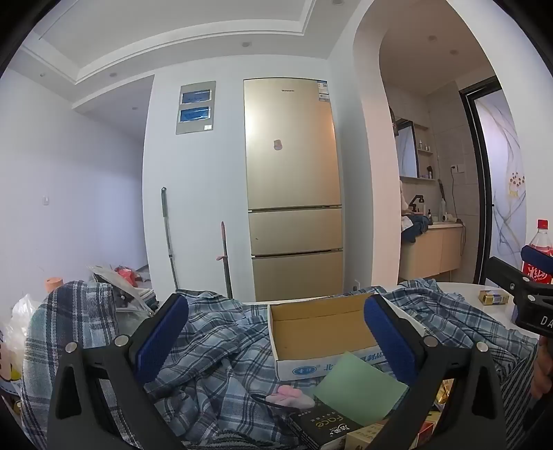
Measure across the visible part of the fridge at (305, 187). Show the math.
Real size ~ 51.6 cm
Endpoints: (247, 190), (339, 186)
Size in pixels = sqrt((339 - 247)**2 + (190 - 186)**2) = 92 px
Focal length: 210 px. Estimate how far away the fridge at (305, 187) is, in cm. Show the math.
Distance from the camera = focal length * real size / size in pixels = 210 * 51.6 / 92 = 117.8 cm
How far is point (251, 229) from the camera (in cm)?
113.8
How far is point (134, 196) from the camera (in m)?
3.020
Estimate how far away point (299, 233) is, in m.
1.159
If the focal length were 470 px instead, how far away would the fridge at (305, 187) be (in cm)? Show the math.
Distance from the camera = focal length * real size / size in pixels = 470 * 51.6 / 92 = 263.6 cm
